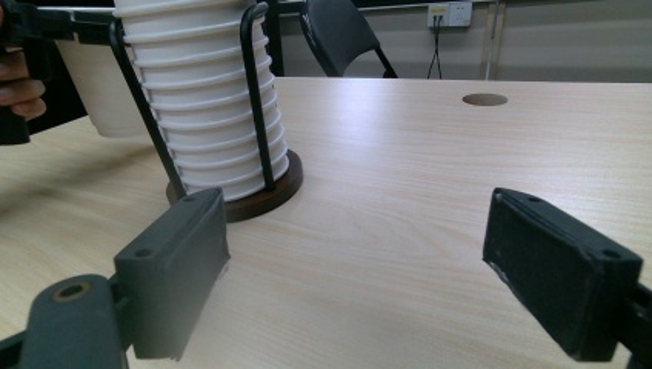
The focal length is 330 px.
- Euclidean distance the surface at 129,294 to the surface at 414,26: 1626 millimeters
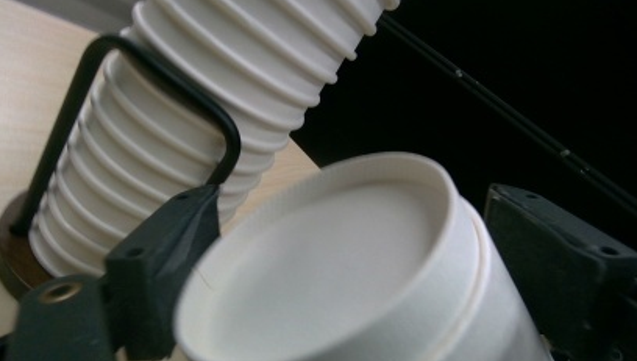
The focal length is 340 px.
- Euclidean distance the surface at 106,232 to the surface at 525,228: 154 millimeters
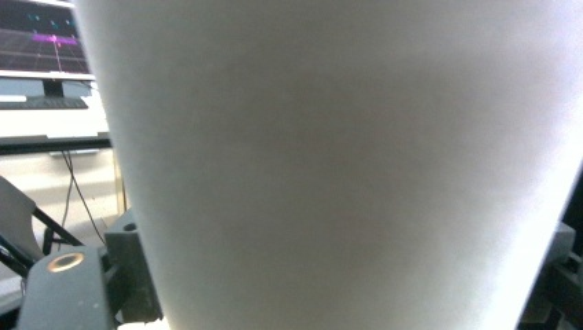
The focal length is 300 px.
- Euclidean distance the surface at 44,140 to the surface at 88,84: 777 millimeters
